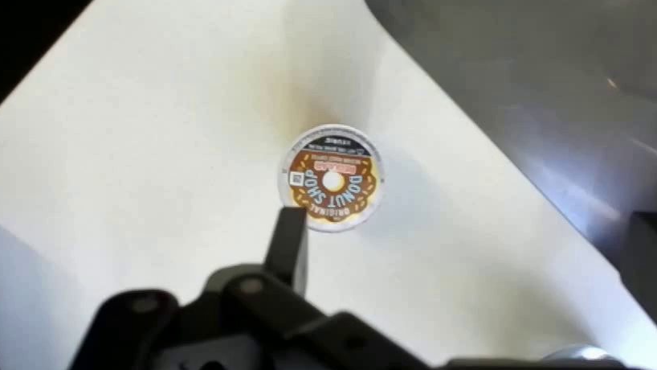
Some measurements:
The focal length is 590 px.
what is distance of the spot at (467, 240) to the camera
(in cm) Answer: About 32.1 centimetres.
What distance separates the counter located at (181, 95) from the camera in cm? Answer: About 29.4 centimetres.
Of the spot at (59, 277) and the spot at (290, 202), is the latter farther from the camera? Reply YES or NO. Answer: NO.
